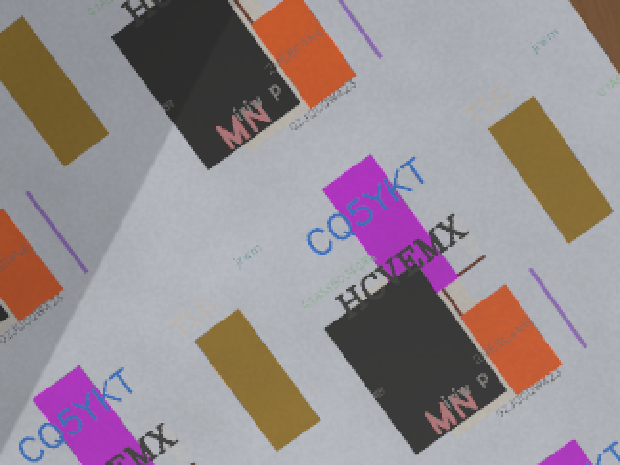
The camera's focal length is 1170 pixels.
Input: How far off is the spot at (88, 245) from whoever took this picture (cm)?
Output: 20.1 centimetres
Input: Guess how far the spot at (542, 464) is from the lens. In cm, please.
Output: 21.6 centimetres
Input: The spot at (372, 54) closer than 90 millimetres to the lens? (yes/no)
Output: no
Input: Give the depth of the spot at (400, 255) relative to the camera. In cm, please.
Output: 20.8 centimetres
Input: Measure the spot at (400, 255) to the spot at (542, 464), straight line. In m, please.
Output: 0.046 metres
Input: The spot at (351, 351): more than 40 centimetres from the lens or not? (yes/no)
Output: no
